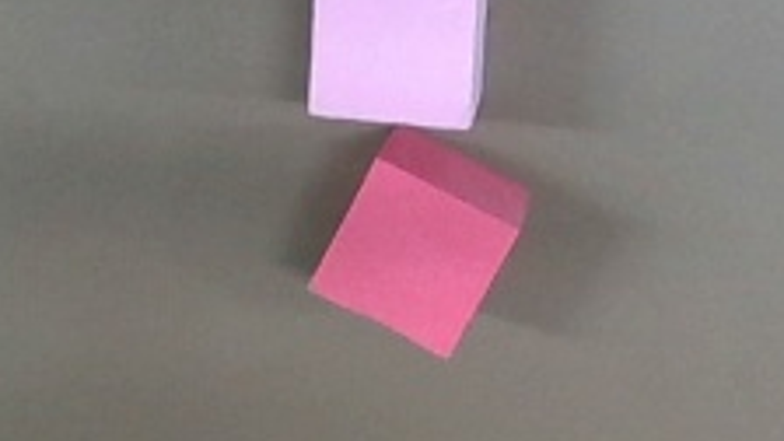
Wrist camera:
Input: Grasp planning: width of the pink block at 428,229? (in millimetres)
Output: About 59 mm across.
